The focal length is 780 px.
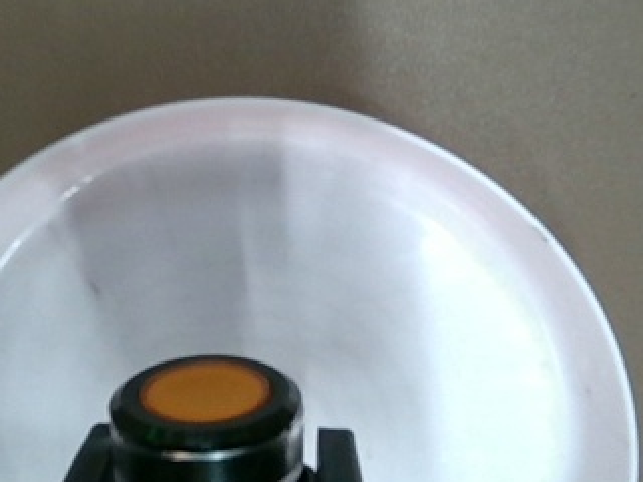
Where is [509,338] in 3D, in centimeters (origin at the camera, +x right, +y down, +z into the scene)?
(4.5, 2.3, 19.3)

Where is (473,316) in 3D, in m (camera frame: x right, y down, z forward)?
(0.036, 0.018, 0.192)

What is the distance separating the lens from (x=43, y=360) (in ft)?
0.633

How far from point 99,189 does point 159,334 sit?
3.9 cm

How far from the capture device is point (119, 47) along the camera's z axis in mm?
179

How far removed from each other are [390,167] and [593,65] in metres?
0.055

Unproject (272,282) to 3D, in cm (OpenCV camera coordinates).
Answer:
(-1.2, 1.0, 19.0)

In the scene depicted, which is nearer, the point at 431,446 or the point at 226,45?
the point at 226,45

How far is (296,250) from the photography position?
0.188 m

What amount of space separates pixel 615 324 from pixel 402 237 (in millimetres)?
61

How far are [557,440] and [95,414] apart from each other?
0.116 m

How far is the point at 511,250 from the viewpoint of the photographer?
0.597ft

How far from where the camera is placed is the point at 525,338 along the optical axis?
192 millimetres

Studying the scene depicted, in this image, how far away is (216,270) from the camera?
0.189 m

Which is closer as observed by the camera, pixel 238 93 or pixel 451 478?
pixel 238 93

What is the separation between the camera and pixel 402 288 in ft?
0.625

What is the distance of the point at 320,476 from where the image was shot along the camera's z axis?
0.139m

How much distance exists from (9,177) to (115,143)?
0.025m

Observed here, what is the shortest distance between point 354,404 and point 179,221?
0.209 feet

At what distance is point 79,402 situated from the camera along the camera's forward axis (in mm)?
196

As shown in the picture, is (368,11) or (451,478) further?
(451,478)
